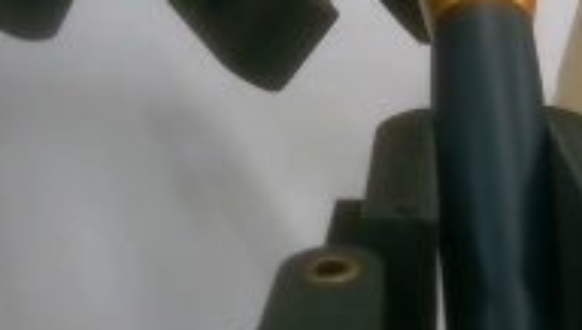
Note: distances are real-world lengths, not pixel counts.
The straight-line distance between the spot at pixel [504, 177] and the spot at pixel [562, 146] is 0.009m.
The distance from the camera to the spot at pixel [504, 177] comes out to 0.082m.
Between the spot at pixel [40, 301] and the spot at pixel [307, 83], the nearer to the camera turns out to be the spot at pixel [40, 301].
From the viewpoint of this photo, the spot at pixel [562, 146] is 0.082m away.
The spot at pixel [89, 252] has a depth from the camera of 0.268m.
